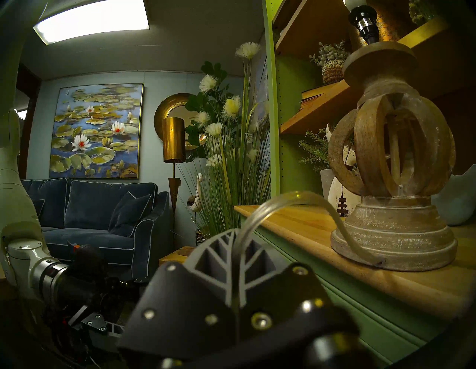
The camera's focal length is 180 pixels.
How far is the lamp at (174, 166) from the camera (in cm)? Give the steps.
Physical span ≈ 88.3 cm
Edges: (173, 117), (175, 206)
Apparent span = √((175 - 173)² + (206 - 117)²) = 89 px
Distance = focal length × physical span / apparent span = 180 × 88.3 / 89 = 178.6 cm
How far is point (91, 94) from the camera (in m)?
1.940
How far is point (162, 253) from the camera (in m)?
1.502
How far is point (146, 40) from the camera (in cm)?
170.5
